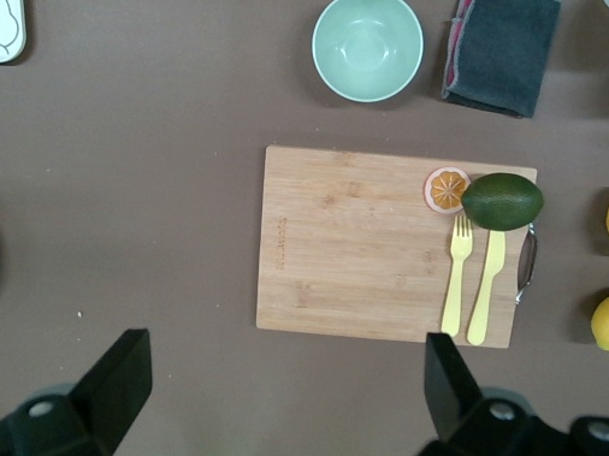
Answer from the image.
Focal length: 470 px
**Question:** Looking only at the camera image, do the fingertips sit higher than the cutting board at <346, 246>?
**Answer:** No.

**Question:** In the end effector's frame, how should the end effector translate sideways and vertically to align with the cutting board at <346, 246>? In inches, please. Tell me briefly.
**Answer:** Move 1.7 inches right and 3.1 inches down.

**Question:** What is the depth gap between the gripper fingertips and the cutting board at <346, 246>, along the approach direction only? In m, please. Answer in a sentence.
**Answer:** The cutting board at <346, 246> lies ahead of the gripper tips, along the gripper axis, by 0.411 meters.

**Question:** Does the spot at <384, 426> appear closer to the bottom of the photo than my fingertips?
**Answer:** Yes.

